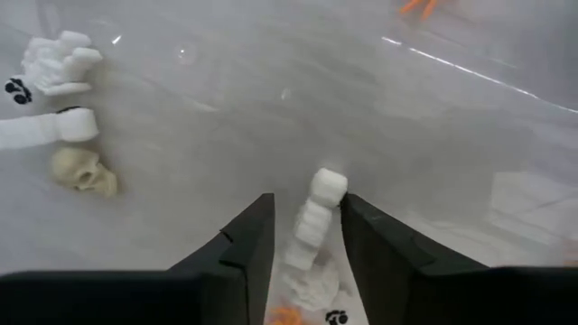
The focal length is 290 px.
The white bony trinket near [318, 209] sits 10.6 centimeters from the camera.
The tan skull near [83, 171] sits 10.9 centimeters from the camera.
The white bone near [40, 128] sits 10.1 centimeters from the camera.
